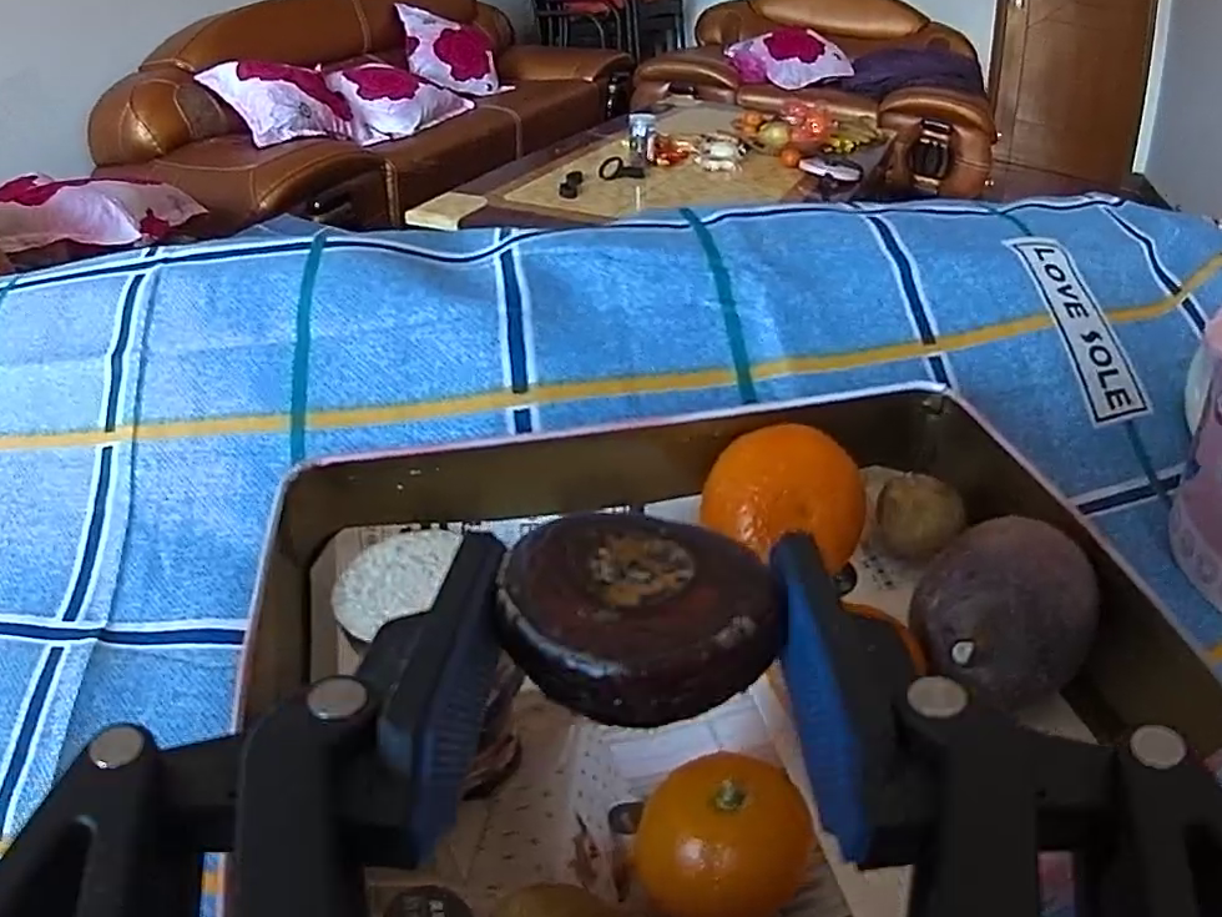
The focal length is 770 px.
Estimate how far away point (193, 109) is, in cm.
189.6
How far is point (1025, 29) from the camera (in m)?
3.369
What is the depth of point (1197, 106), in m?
2.739
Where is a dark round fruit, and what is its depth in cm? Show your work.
Pixel: (634, 619)
Opposite edges: (498, 594), (779, 650)
Apparent size = √((779 − 498)² + (650 − 594)²) = 287 px
Physical size ≈ 4.0 cm
Depth = focal length × physical size / apparent size = 770 × 4.0 / 287 = 10.7 cm
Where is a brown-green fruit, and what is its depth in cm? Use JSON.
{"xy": [1008, 608], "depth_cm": 15.1}
